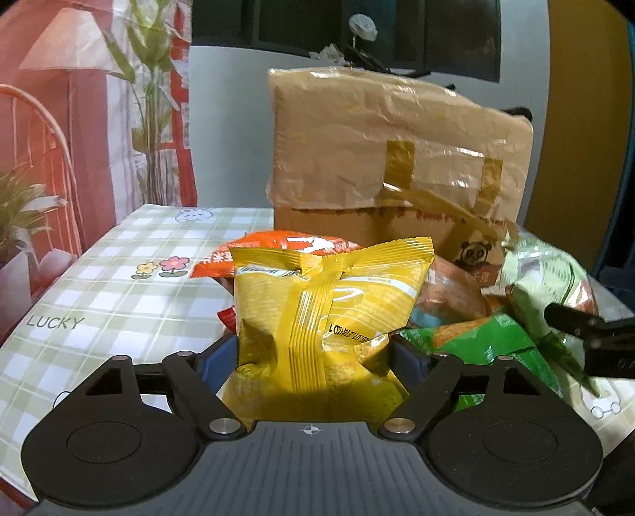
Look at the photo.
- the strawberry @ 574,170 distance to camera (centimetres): not visible
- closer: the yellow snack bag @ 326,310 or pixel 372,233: yellow snack bag @ 326,310
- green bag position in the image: 476,345
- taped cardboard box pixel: 397,167
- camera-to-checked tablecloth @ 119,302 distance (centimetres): 28.3
